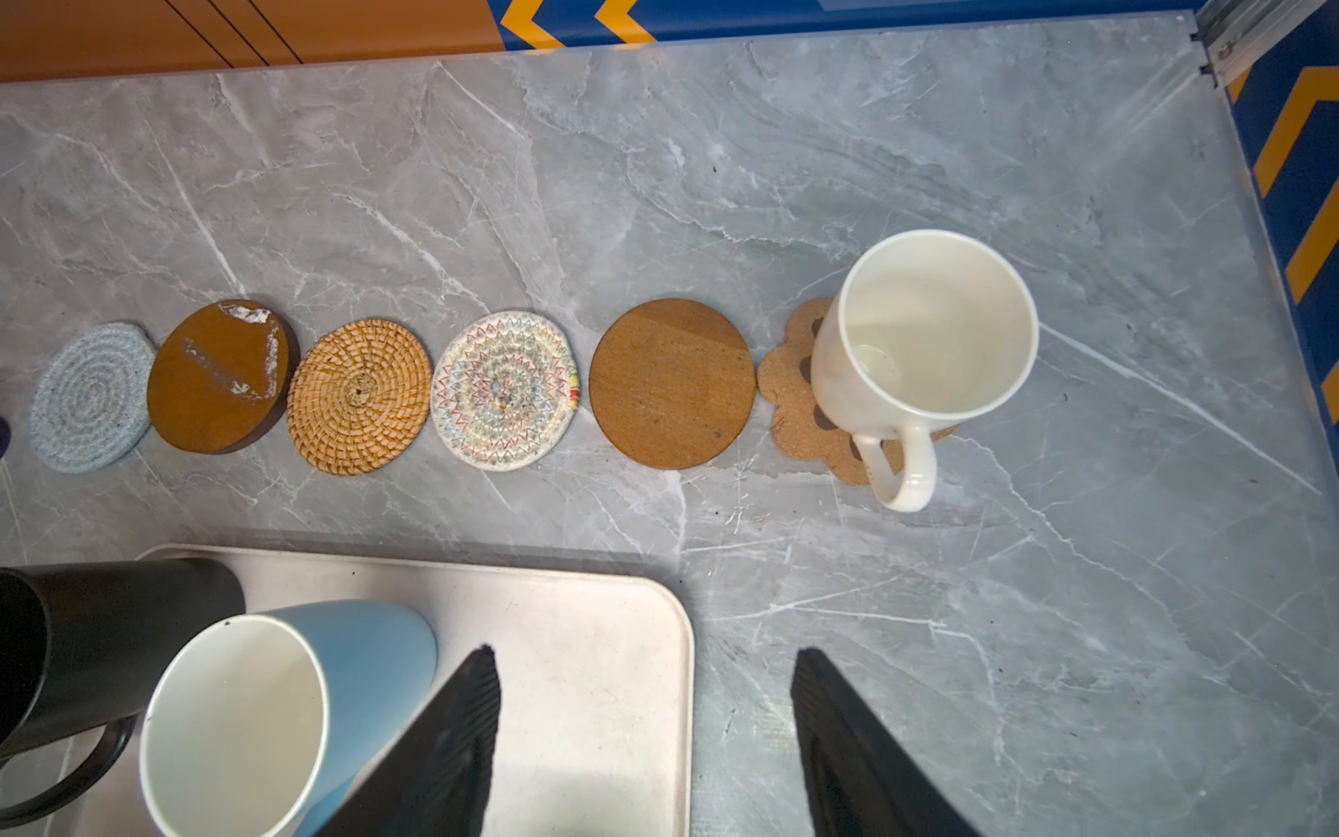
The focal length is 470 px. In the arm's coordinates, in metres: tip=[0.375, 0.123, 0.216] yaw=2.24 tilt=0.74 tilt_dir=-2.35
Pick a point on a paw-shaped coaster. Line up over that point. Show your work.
Paw-shaped coaster: pixel (787, 391)
Where the gripper would land: (685, 583)
Offset right in the picture ≈ 0.069 m
Offset up in the picture ≈ 0.111 m
Picture right, in the arm's axes = (cos(yaw), sin(yaw)) = (cos(2.24), sin(2.24)) = (-0.620, 0.784)
Picture up, in the arm's axes = (-sin(yaw), cos(yaw)) = (-0.784, -0.620)
Move = offset right × picture right + offset up × picture up = 0.069 × (-0.620, 0.784) + 0.111 × (-0.784, -0.620) = (-0.130, -0.015) m
New position = tip + move = (0.375, 0.123) + (-0.130, -0.015) = (0.245, 0.108) m
Distance to move = √((-0.130)² + (-0.015)²) = 0.131 m
Lined up before the move (within 0.02 m)? 0.131 ≥ 0.02, so no
